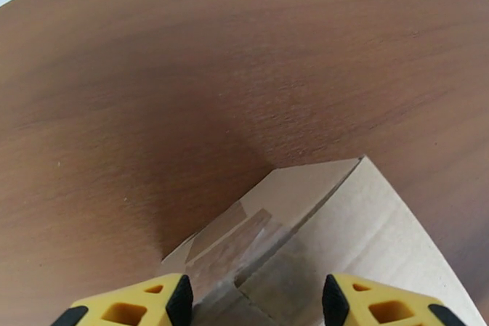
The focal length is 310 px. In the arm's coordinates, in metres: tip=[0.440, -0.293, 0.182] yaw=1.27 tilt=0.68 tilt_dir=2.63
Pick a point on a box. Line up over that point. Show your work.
Box: pixel (252, 300)
Going straight down, the gripper lands at: (267, 281)
Error right in the picture ≈ -0.005 m
Error up in the picture ≈ -0.007 m
Picture right, in the arm's axes = (cos(yaw), sin(yaw)) = (cos(1.27), sin(1.27)) = (0.296, 0.955)
Picture up, in the arm's axes = (-sin(yaw), cos(yaw)) = (-0.955, 0.296)
Move = error right · picture right + error up · picture up = -0.005 · (0.296, 0.955) + (-0.007) · (-0.955, 0.296) = (0.005, -0.007) m
New position = tip + move = (0.440, -0.293) + (0.005, -0.007) = (0.445, -0.300) m
Length of the move = √(0.005² + (-0.007)²) = 0.009 m
Lined up already (within 0.02 m)? 0.009 < 0.02, so yes
